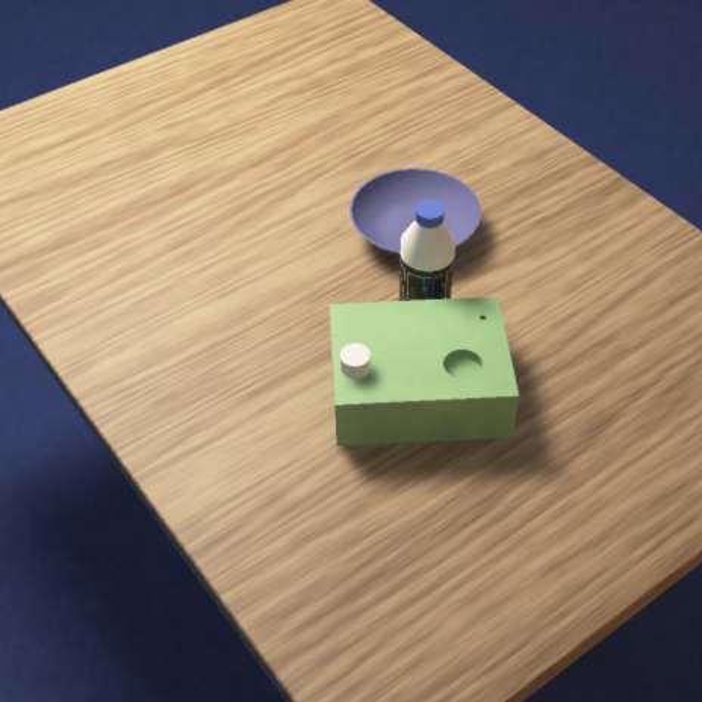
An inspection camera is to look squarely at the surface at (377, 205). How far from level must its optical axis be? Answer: 55°
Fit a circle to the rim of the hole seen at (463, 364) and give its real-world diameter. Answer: 4.0 cm
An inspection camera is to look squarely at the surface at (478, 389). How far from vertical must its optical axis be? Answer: 1°
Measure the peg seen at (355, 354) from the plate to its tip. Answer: 1.9 cm
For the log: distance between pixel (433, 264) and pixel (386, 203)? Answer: 23.0 cm
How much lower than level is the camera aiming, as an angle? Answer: 48°
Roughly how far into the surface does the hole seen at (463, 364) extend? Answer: 1.3 cm
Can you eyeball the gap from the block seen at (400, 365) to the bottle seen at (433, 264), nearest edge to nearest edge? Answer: 1.8 cm
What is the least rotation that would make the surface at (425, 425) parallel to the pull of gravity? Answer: 0°
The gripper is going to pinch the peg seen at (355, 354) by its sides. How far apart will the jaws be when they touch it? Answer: 3.0 cm
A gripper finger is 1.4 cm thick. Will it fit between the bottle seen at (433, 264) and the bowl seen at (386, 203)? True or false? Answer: true
